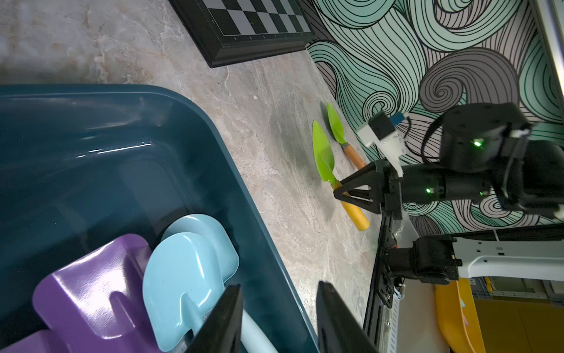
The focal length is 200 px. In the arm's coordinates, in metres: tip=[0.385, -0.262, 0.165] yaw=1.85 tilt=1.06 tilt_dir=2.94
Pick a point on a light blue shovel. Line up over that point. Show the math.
Light blue shovel: at (194, 258)
Going straight down, the gripper lands at: (192, 280)
Error right in the picture ≈ -0.003 m
Error up in the picture ≈ 0.020 m
Picture right, in the arm's axes = (cos(yaw), sin(yaw)) = (cos(1.85), sin(1.85)) = (-0.276, 0.961)
Picture up, in the arm's axes = (-sin(yaw), cos(yaw)) = (-0.961, -0.276)
Move = error right · picture right + error up · picture up = -0.003 · (-0.276, 0.961) + 0.020 · (-0.961, -0.276) = (-0.018, -0.008) m
Target = tip + move = (0.385, -0.262) + (-0.018, -0.008) = (0.367, -0.270) m
Length of the move = √((-0.018)² + (-0.008)²) = 0.01970 m
Lined up to begin with (within 0.02 m)? 0.01970 < 0.02, so yes
